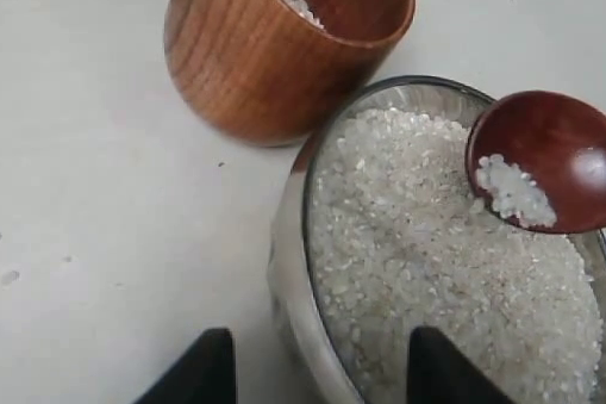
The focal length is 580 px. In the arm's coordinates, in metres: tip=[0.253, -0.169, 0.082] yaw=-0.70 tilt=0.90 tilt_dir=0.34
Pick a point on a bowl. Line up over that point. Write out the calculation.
Bowl: pixel (262, 73)
Where the gripper would land: (171, 402)
Offset right in the picture ≈ 0.002 m
Offset up in the picture ≈ 0.096 m
Picture right, in the arm's axes = (cos(yaw), sin(yaw)) = (cos(-0.70), sin(-0.70)) = (0.765, -0.644)
Picture up, in the arm's axes = (-sin(yaw), cos(yaw)) = (0.644, 0.765)
Move = offset right · picture right + offset up · picture up = 0.002 · (0.765, -0.644) + 0.096 · (0.644, 0.765) = (0.063, 0.072) m
Goal = tip + move = (0.253, -0.169) + (0.063, 0.072) = (0.316, -0.097) m
Distance to move = √(0.063² + 0.072²) = 0.096 m
Lined up before moving (within 0.02 m)? 0.096 ≥ 0.02, so no
